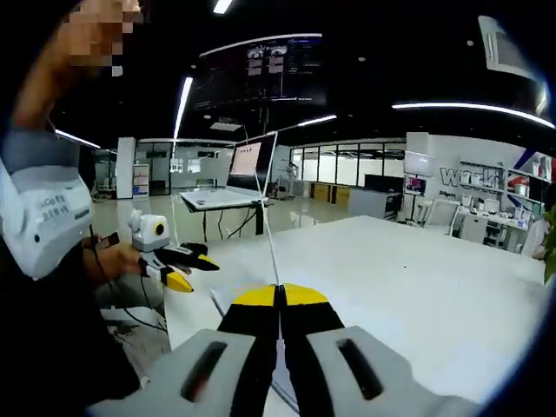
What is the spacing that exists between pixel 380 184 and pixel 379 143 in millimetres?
1340

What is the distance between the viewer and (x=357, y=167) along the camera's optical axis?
540.2cm

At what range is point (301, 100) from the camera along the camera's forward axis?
0.597 m

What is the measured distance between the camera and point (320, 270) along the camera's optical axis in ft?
1.483

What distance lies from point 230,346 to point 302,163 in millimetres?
6252

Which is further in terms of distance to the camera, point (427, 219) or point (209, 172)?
point (209, 172)

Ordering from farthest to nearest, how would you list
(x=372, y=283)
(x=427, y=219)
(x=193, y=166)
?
(x=193, y=166), (x=427, y=219), (x=372, y=283)

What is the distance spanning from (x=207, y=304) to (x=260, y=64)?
823 mm

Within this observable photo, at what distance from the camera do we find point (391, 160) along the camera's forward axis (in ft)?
15.731

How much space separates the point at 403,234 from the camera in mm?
741

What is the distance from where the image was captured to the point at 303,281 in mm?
394

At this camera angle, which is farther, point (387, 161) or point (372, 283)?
point (387, 161)

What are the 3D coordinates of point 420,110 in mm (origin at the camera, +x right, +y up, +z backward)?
(3296, 2221, -2883)

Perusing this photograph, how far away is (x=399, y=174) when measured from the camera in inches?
183.90

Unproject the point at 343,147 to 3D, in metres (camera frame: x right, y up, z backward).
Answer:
(2.079, 1.881, -5.413)

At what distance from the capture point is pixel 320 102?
58.6cm

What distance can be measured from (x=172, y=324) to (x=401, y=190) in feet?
18.122
